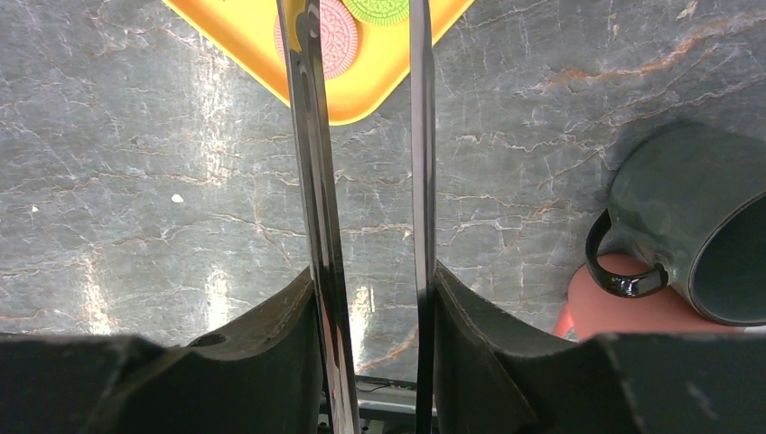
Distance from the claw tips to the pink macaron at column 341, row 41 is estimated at 5.0 in.
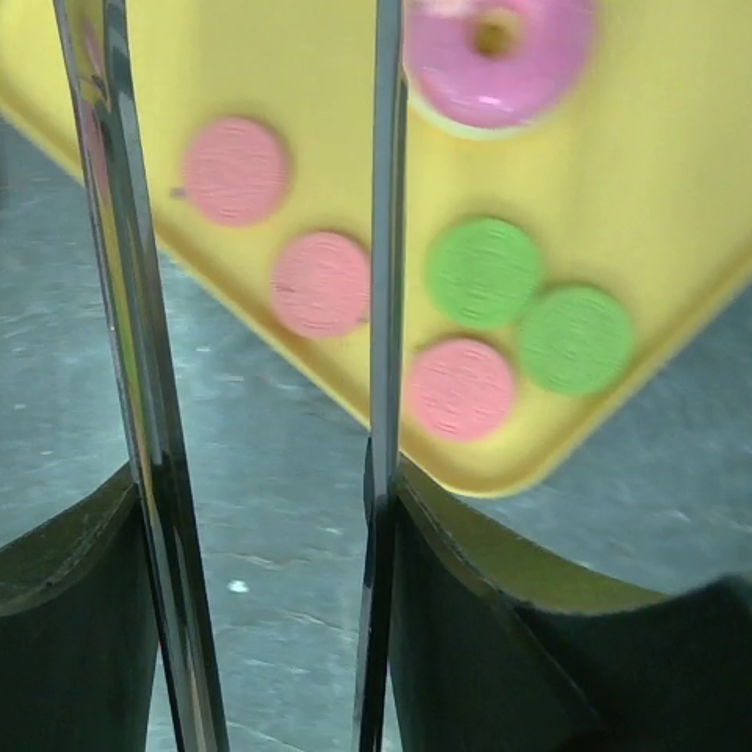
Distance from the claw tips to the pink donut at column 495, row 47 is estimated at 6.8 in.
